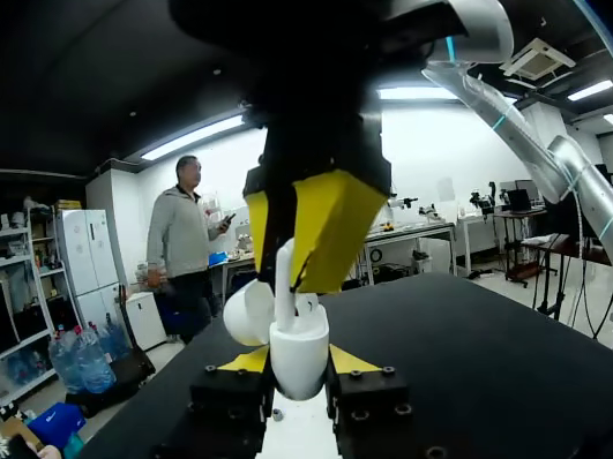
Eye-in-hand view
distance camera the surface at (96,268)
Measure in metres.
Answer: 2.271 metres
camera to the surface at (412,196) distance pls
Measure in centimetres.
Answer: 298.3 centimetres
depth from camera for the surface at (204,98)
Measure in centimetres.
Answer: 282.2 centimetres
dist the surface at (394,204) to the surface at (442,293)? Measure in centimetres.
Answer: 221.5 centimetres
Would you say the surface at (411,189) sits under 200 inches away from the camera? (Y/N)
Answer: Y
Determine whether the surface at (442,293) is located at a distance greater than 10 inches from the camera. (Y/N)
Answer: Y
